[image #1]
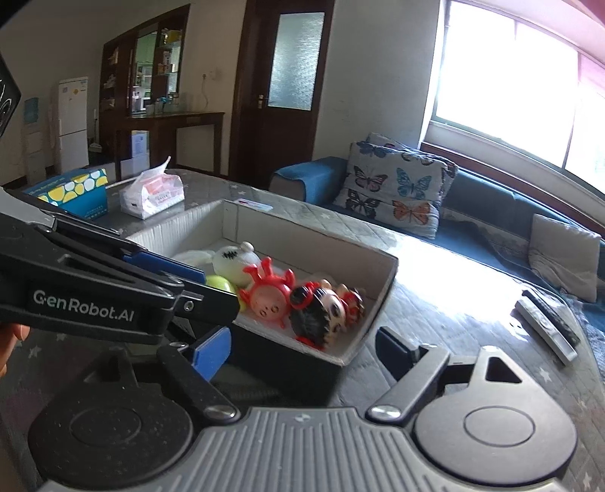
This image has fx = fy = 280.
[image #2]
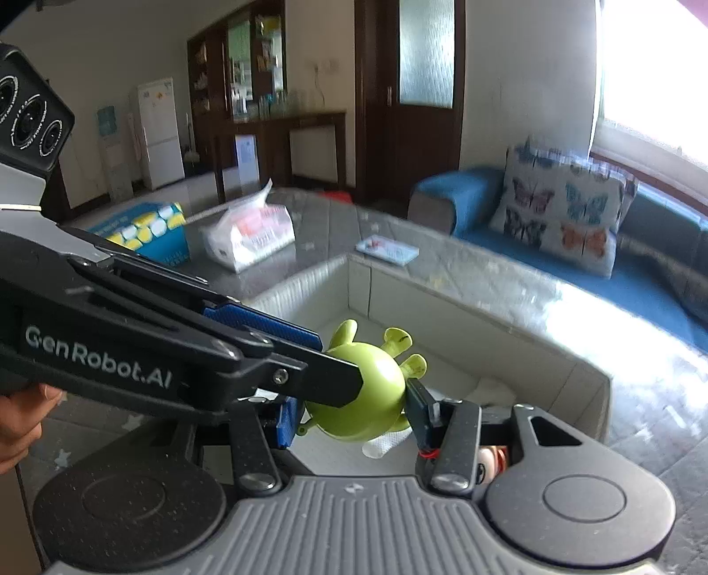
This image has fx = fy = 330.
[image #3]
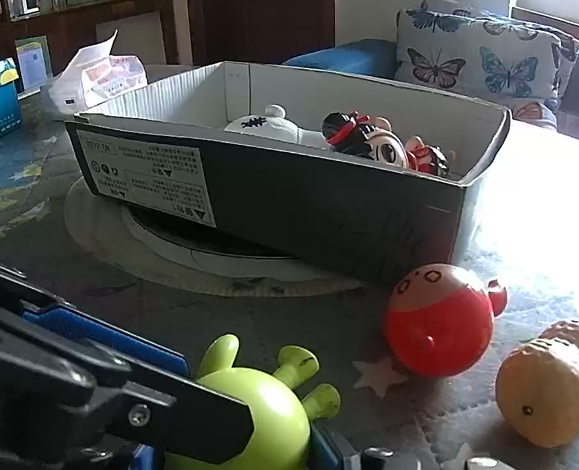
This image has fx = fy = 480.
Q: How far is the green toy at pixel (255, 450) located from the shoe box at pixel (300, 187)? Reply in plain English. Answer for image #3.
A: Somewhere around 6.3 in.
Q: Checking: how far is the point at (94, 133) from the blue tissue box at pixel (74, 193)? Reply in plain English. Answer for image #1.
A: roughly 184.2 in
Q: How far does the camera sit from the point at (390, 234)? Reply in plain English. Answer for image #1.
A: Close to 22.9 in.
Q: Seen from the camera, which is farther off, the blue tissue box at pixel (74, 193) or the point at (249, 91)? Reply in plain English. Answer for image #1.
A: It would be the point at (249, 91).
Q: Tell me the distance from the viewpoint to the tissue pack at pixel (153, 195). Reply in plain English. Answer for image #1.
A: Approximately 19.8 in.
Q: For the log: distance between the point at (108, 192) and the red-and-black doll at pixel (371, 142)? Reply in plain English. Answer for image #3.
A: ~7.8 in
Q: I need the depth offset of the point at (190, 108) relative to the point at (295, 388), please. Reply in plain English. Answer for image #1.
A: 88.5 in behind.
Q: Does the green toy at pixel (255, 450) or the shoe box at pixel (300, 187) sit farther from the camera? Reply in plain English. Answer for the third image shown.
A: The shoe box is farther.
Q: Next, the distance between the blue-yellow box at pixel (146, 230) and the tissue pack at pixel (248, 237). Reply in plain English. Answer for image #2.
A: Roughly 6.3 in in a straight line.
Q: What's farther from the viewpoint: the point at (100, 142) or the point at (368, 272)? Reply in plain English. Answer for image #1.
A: I think the point at (100, 142).
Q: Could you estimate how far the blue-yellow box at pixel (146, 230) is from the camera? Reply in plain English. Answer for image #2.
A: Depth: 16.1 in.
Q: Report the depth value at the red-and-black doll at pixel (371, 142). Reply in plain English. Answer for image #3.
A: Around 11.5 in.
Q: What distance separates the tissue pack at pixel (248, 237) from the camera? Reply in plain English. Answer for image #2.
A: 18.3 in, roughly.
